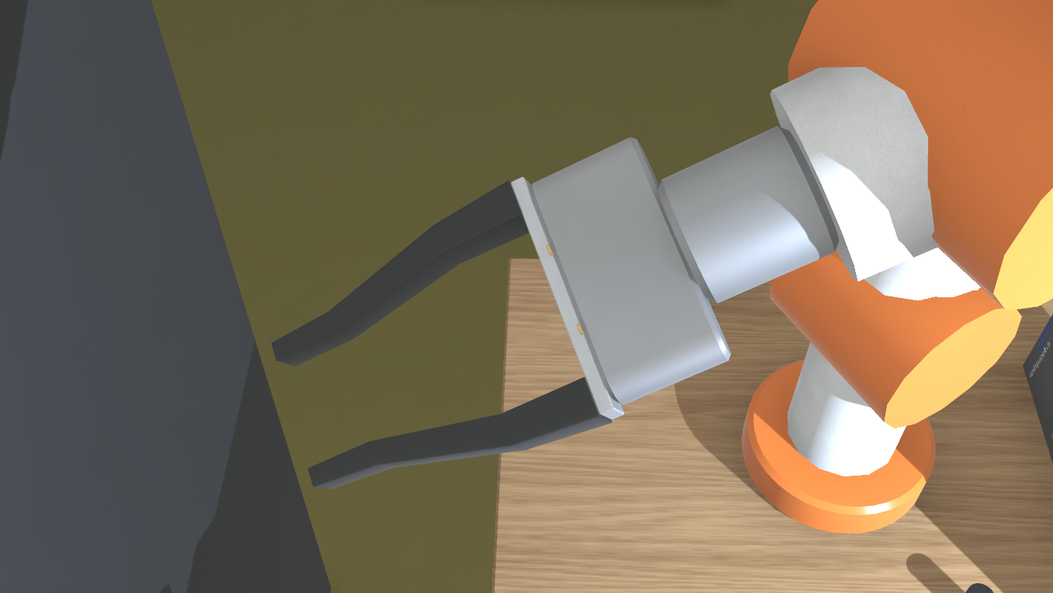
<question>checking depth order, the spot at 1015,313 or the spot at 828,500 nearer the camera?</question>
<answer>the spot at 1015,313</answer>
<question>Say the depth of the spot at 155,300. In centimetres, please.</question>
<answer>around 80 cm</answer>
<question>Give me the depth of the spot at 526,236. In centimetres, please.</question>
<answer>around 190 cm</answer>
